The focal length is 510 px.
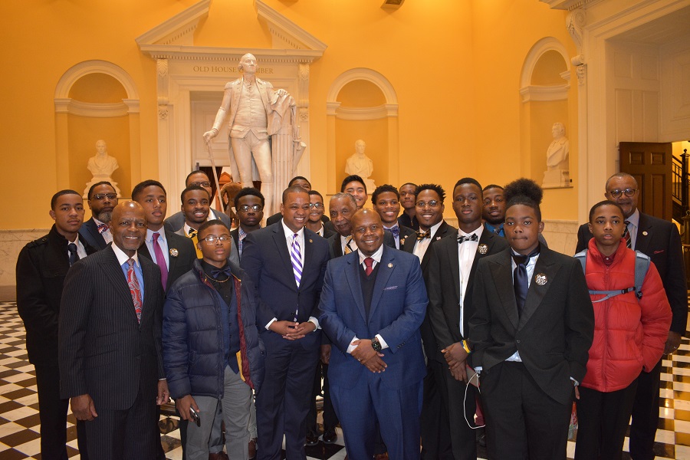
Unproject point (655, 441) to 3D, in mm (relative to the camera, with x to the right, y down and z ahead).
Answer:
(2240, 1531, 3682)

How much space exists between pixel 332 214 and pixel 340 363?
1397mm

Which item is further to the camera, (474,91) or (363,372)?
(474,91)

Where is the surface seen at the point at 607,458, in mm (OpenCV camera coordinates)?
(1488, 1292, 2889)

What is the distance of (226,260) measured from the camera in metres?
3.15

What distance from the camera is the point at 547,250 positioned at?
2.65 metres

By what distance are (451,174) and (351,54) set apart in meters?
3.84

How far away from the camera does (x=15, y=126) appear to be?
1094 centimetres

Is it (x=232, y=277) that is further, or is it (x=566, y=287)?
(x=232, y=277)

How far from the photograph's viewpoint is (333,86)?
1220 centimetres

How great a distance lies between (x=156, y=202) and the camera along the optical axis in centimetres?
370

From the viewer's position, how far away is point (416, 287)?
3.06 m

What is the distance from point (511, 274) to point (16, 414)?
441 centimetres

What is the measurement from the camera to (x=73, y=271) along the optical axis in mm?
2631

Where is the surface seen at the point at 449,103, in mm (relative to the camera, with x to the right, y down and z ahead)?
(2616, -3152, 12742)

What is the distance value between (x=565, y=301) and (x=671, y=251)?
133cm

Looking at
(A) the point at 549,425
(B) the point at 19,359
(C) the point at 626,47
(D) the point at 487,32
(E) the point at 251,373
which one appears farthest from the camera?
(D) the point at 487,32

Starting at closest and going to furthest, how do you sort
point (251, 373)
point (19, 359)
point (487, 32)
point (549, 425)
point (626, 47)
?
point (549, 425) → point (251, 373) → point (19, 359) → point (626, 47) → point (487, 32)

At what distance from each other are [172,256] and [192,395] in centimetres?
97

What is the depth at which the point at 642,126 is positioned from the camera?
8320 mm

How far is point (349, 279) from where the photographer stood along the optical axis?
10.1 ft

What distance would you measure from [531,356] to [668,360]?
13.9 feet

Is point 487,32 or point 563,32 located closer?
point 563,32
